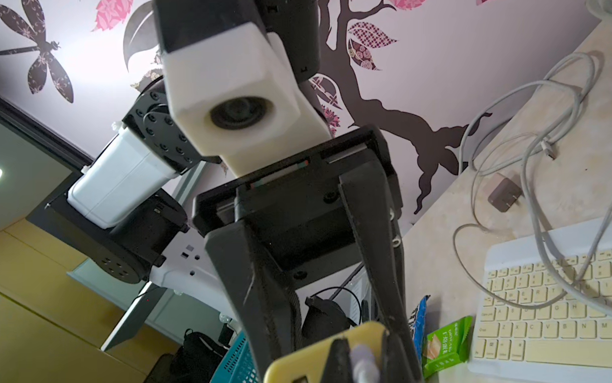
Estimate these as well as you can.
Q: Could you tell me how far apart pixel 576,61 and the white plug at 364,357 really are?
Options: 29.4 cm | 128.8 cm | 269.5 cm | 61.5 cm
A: 61.5 cm
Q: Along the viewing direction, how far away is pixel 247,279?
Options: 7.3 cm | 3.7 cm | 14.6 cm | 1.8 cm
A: 14.6 cm
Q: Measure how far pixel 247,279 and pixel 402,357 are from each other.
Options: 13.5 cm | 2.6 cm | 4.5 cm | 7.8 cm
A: 7.8 cm
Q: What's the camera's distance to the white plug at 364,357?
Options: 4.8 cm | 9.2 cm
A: 9.2 cm
